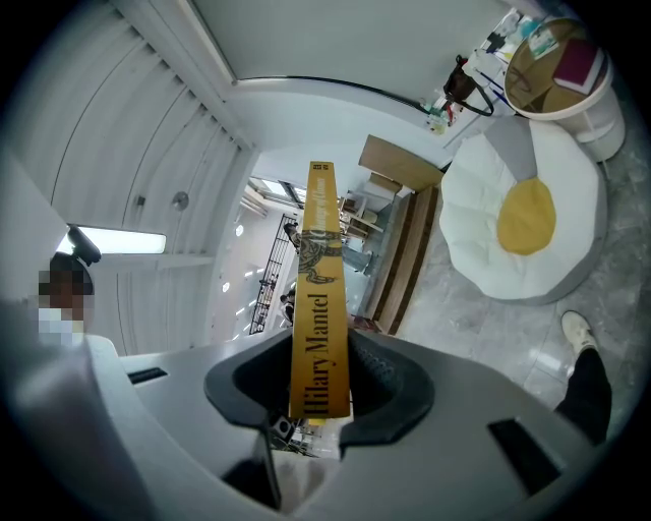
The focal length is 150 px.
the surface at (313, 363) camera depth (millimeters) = 65
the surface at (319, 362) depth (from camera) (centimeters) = 6.5
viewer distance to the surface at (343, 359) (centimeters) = 6.5
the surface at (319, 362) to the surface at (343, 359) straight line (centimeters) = 1.1
